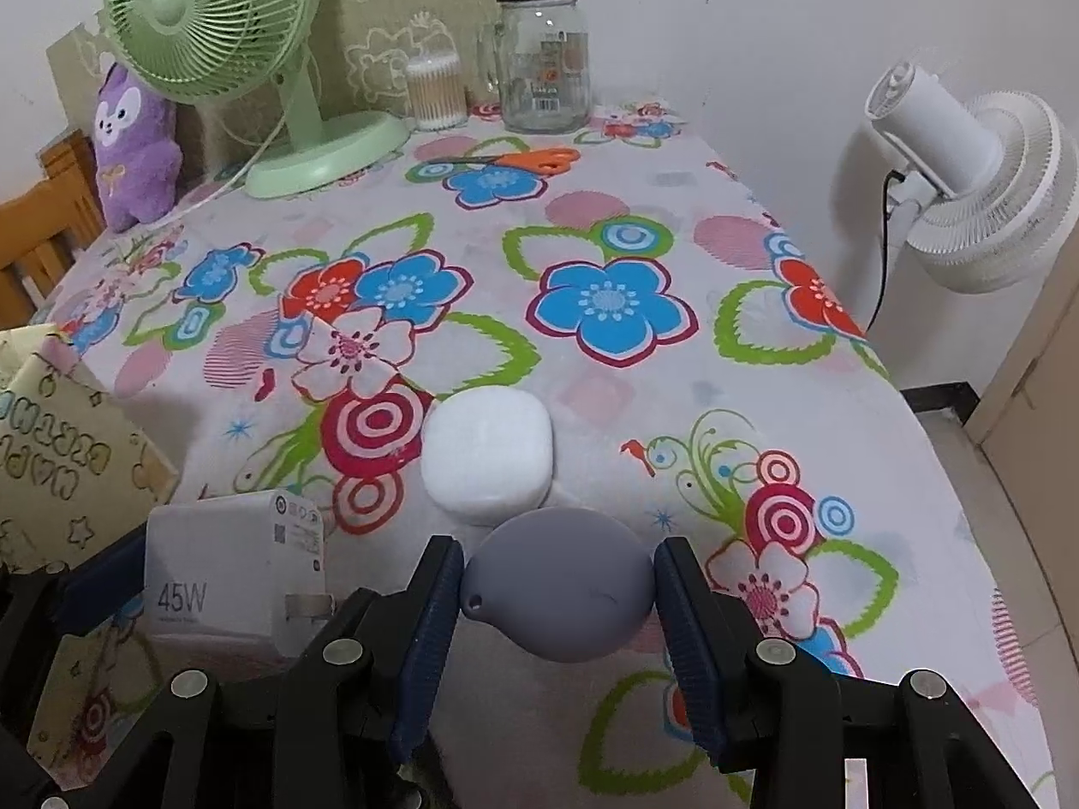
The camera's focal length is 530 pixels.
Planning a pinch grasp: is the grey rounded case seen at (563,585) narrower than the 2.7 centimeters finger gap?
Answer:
Nope.
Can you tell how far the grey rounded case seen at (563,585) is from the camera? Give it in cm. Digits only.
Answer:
11.3
